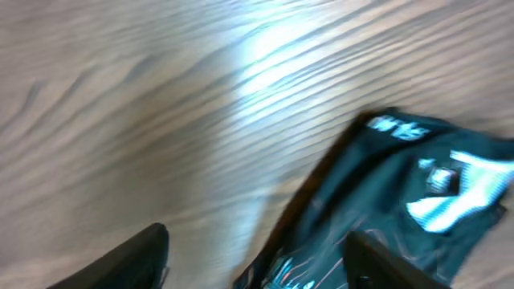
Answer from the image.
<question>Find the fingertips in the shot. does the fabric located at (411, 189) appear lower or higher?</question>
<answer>The fabric located at (411, 189) is higher in the shot.</answer>
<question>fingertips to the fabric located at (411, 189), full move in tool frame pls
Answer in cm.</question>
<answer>The gripper should go 11.6 cm to the right, 4.3 cm down and 8.9 cm forward.</answer>
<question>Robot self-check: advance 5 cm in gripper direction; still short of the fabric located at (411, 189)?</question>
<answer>Yes</answer>
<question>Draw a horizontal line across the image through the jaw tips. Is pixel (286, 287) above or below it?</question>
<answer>In the image, pixel (286, 287) is below the jaw tips.</answer>
